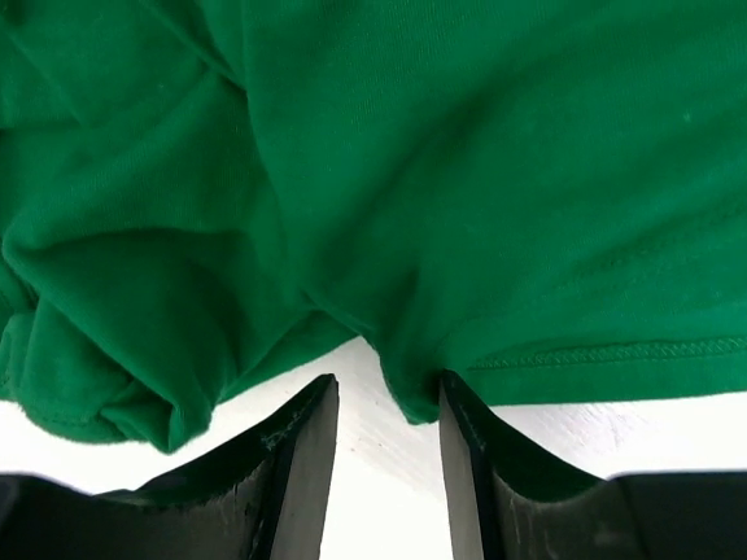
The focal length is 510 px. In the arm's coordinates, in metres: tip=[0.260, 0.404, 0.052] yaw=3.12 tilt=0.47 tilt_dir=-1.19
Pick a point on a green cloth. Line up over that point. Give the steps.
Green cloth: pixel (551, 200)
Where the gripper would land: (391, 372)
Offset right in the image ≈ 0.040 m
Offset up in the image ≈ 0.055 m
Image right, in the arm's axes = (cos(yaw), sin(yaw)) = (cos(3.12), sin(3.12)) = (-1.000, 0.022)
Image up, in the arm's axes = (-sin(yaw), cos(yaw)) = (-0.022, -1.000)
Move = offset right · image right + offset up · image up = 0.040 · (-1.000, 0.022) + 0.055 · (-0.022, -1.000) = (-0.041, -0.054) m
New position = tip + move = (0.260, 0.404) + (-0.041, -0.054) = (0.219, 0.350) m
Length of the move = √((-0.041)² + (-0.054)²) = 0.068 m
Lined up already (within 0.02 m)? 0.068 ≥ 0.02, so no
